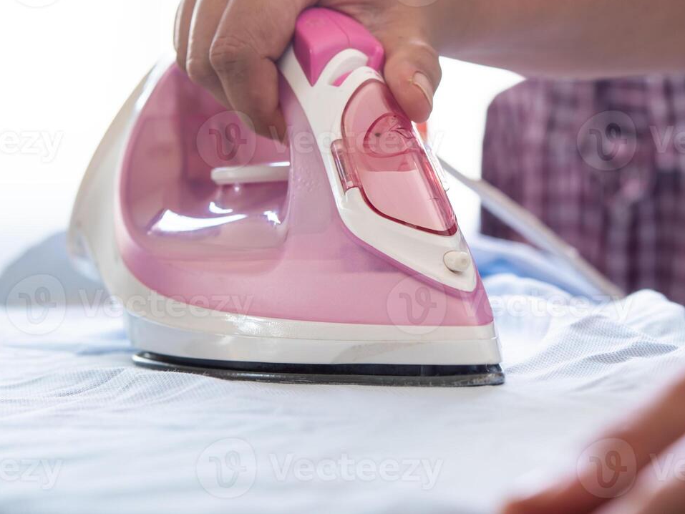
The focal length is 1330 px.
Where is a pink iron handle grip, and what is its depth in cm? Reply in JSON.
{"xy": [332, 41], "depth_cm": 72.8}
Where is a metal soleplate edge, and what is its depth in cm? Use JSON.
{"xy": [328, 371], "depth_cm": 68.8}
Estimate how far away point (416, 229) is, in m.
0.69
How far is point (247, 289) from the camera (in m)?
0.71
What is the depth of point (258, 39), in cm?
73.8
